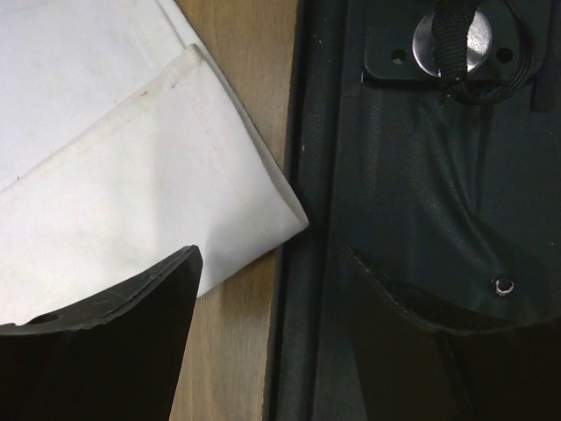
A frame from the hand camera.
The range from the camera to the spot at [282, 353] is 6.6 in.
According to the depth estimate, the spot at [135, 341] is 3.4 in from the camera.
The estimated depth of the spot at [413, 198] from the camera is 5.9 in.
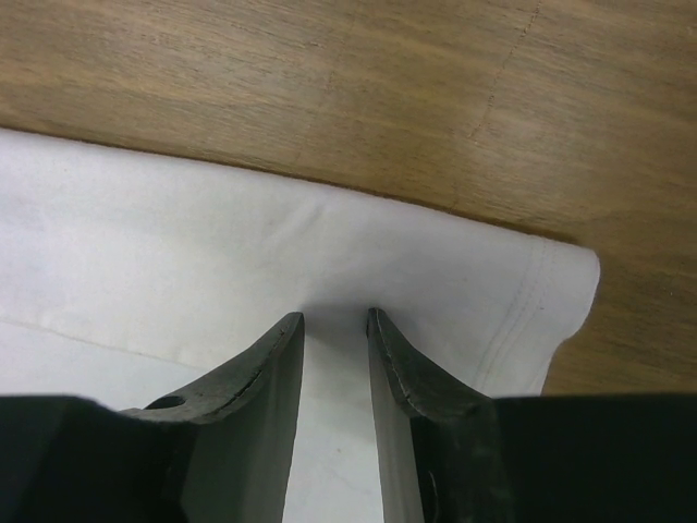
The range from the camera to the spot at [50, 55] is 5.1 in.
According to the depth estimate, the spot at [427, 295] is 5.7 in from the camera.
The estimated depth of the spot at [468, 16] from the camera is 4.5 in.
